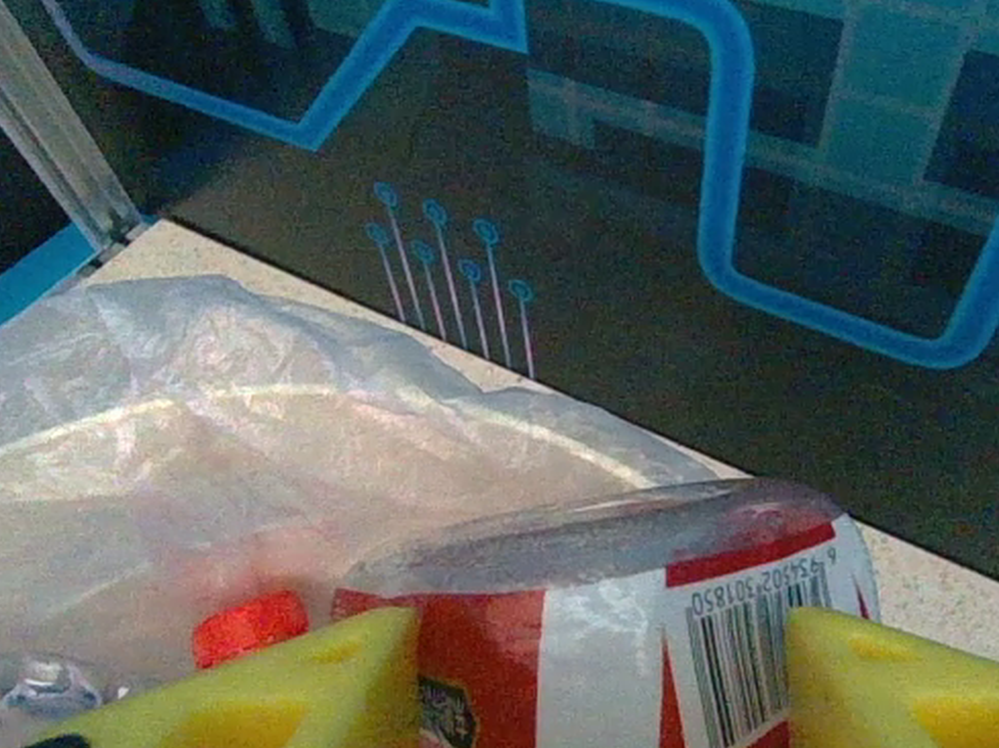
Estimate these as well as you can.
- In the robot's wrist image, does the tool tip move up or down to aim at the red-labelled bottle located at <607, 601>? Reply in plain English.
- Go up.
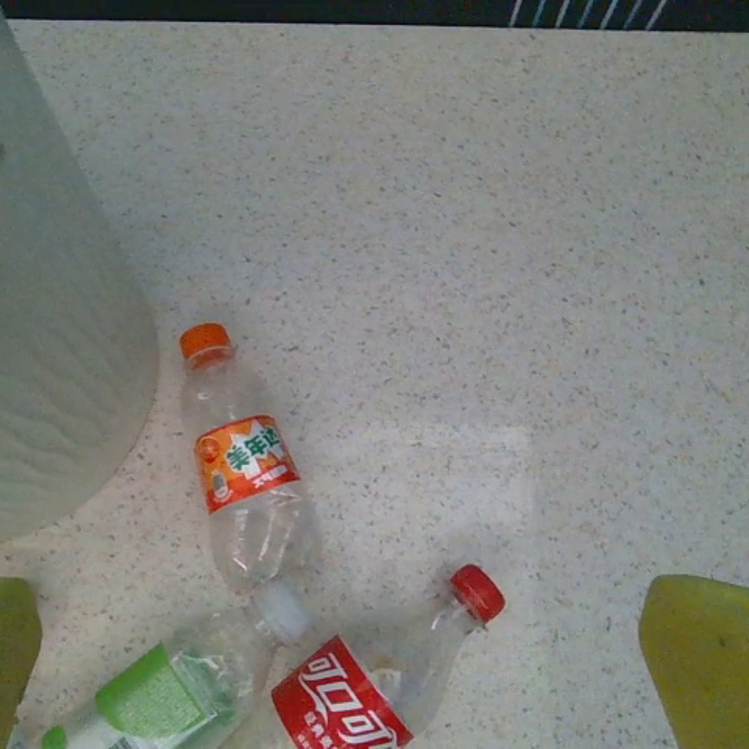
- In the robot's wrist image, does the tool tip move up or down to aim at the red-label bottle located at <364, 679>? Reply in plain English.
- Go down.
